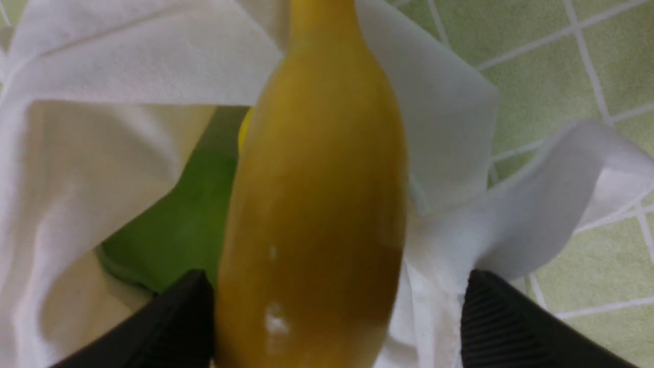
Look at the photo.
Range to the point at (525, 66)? 19.1cm
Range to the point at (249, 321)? 9.2cm
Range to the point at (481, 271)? 11.4cm
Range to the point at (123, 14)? 10.9cm
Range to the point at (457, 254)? 12.1cm
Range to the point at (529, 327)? 8.6cm
